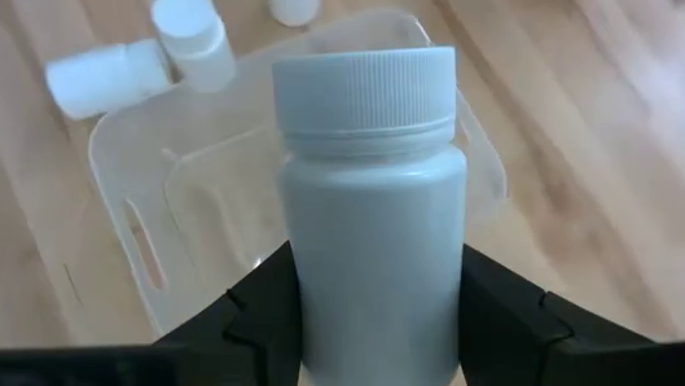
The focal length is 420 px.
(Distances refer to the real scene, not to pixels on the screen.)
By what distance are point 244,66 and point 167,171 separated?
97 millimetres

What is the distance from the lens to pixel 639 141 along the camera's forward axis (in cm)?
33.1

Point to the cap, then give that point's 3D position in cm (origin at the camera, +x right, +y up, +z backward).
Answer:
[364,83], at (0.4, 1.9, -7.3)

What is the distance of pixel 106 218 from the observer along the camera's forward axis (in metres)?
0.29

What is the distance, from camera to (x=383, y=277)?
3.16 inches

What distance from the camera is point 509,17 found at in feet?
1.14

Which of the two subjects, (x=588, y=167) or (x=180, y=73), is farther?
(x=588, y=167)

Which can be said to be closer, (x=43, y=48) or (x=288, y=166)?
(x=288, y=166)

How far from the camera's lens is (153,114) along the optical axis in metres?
0.31

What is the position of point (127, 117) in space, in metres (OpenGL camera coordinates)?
(-0.155, 0.055, -0.304)

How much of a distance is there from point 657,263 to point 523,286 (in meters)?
0.31

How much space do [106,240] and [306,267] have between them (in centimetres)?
25.1

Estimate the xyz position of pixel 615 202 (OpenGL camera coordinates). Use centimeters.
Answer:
(20.8, -0.7, -31.9)

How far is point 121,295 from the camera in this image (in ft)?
0.91

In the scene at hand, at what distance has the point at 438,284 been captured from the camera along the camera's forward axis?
0.08 m

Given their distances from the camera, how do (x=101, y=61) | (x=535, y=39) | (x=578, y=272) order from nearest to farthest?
(x=101, y=61)
(x=578, y=272)
(x=535, y=39)

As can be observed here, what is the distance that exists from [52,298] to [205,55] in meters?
0.19

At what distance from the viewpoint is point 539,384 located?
0.07 meters
